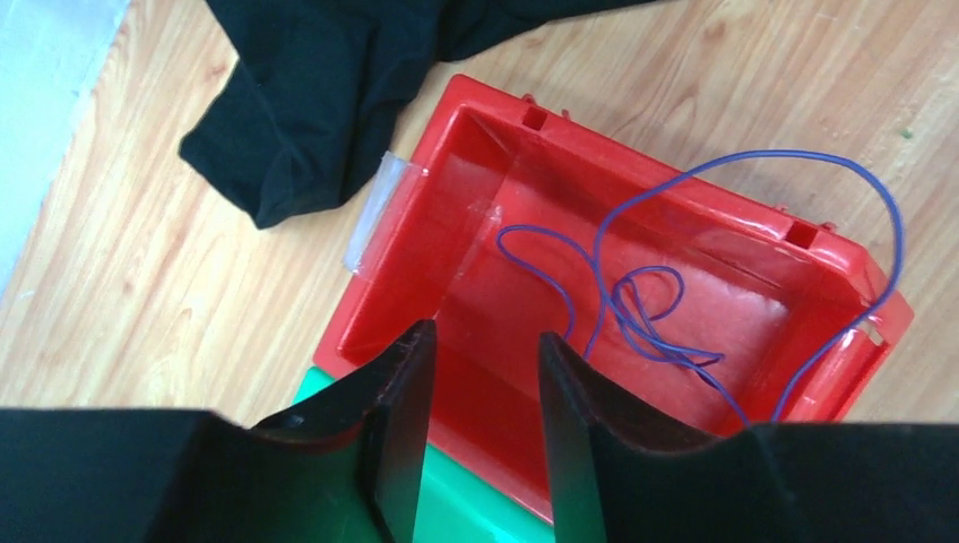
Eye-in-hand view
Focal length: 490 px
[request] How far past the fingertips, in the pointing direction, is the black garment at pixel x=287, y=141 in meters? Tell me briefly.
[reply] Around 0.099 m forward.
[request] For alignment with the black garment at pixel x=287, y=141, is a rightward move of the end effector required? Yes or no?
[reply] No.
